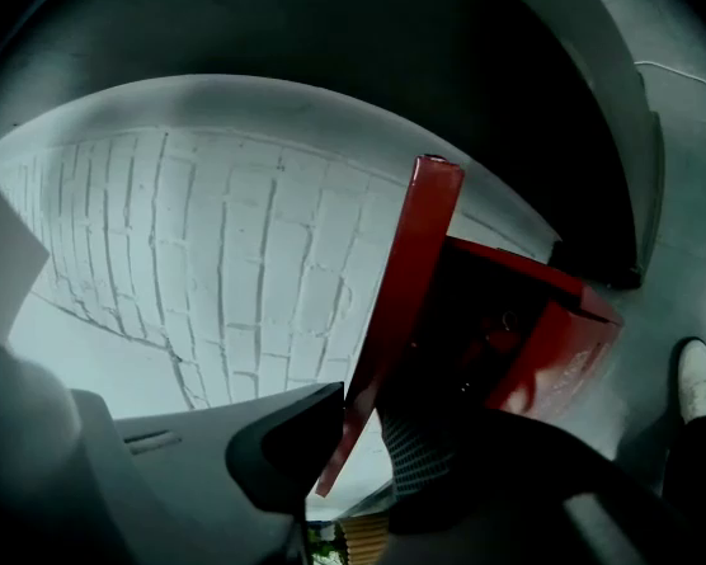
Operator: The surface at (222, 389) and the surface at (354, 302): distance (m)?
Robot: 0.382m
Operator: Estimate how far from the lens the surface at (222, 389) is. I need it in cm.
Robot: 37.1cm
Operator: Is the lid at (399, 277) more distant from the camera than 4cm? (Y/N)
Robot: Y
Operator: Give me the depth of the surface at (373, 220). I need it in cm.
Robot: 26.7cm
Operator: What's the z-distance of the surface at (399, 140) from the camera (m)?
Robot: 0.219m
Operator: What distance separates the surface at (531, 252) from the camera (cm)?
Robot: 32.7cm
